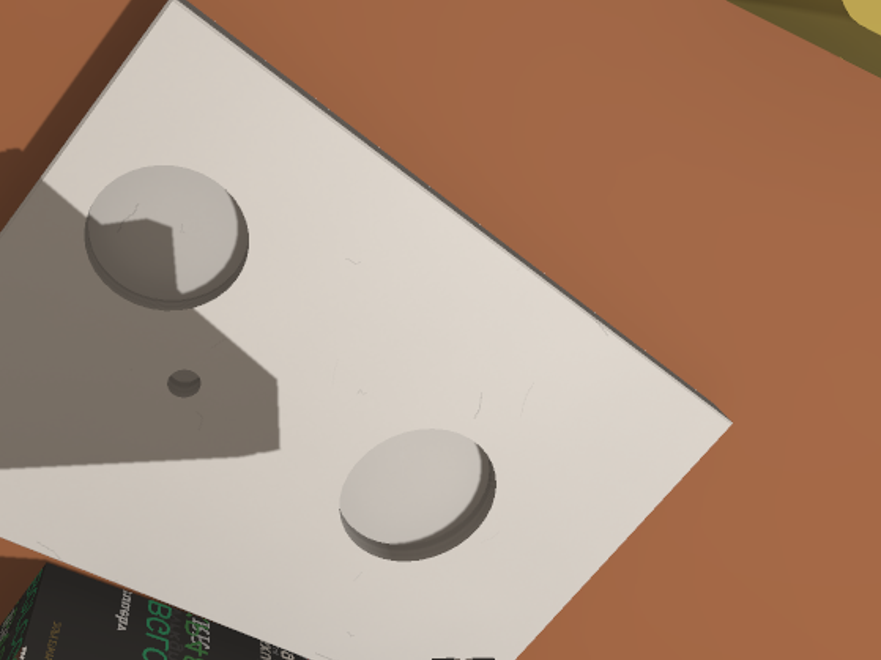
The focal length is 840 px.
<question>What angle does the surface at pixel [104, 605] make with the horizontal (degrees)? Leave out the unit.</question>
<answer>90</answer>
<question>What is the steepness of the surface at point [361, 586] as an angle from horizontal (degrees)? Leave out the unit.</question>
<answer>0</answer>
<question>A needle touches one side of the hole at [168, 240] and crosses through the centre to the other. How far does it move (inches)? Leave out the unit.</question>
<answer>1</answer>
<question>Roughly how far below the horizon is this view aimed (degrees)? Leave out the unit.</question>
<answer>61</answer>
